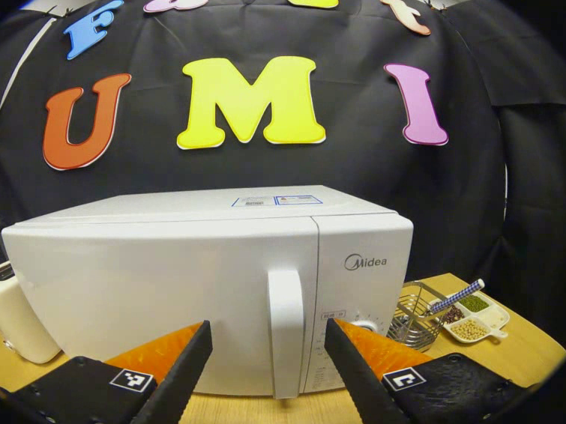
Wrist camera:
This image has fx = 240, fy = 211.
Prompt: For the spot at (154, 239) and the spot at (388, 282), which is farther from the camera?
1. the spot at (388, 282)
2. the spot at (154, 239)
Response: 1

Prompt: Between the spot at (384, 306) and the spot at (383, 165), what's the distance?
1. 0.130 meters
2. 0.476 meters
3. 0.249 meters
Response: 2

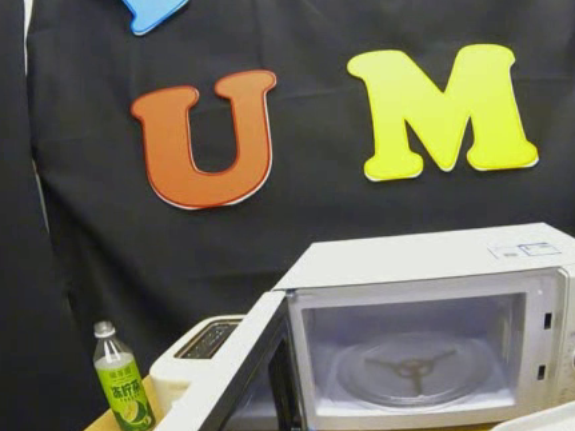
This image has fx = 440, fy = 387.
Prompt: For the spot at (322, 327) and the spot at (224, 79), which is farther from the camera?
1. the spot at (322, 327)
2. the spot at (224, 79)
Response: 2

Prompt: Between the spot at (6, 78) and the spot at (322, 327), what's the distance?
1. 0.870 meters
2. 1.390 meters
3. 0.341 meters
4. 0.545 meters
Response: 1

